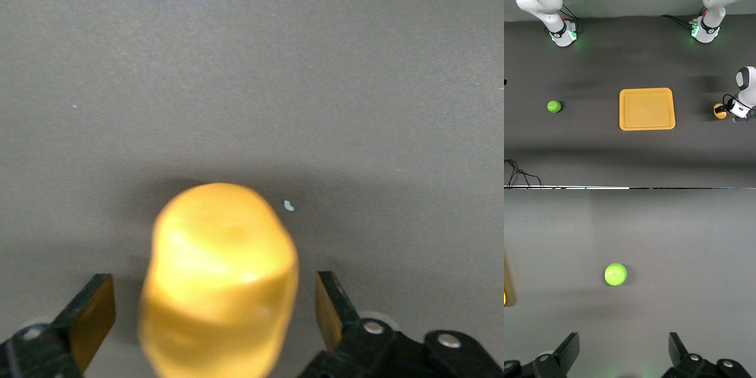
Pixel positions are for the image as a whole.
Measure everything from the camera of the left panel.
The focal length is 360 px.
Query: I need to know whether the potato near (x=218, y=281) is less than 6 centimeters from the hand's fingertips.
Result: Yes.
